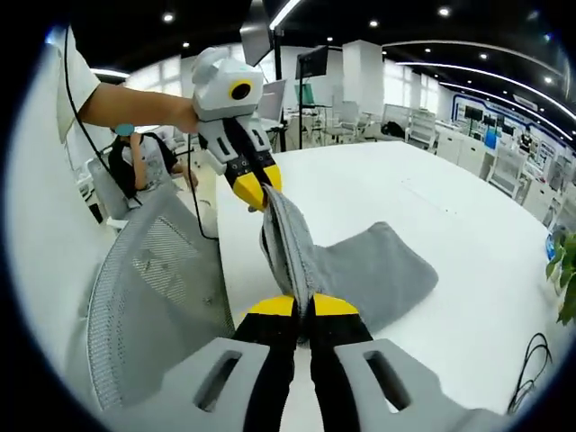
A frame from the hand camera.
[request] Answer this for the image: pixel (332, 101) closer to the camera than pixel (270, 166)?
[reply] No
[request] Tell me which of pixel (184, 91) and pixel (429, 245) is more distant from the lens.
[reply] pixel (184, 91)
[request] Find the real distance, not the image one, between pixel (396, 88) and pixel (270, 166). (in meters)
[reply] 6.16
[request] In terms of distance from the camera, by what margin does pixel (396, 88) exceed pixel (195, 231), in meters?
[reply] 3.91
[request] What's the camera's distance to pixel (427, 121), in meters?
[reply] 2.13
